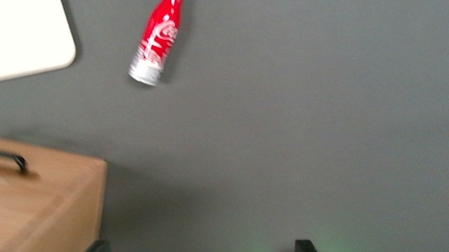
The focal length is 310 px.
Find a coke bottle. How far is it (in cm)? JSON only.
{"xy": [158, 32], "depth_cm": 52.4}
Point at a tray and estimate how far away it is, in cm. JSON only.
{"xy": [6, 17], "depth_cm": 54.8}
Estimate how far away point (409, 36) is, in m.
0.587
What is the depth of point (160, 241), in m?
0.700
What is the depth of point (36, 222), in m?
0.423
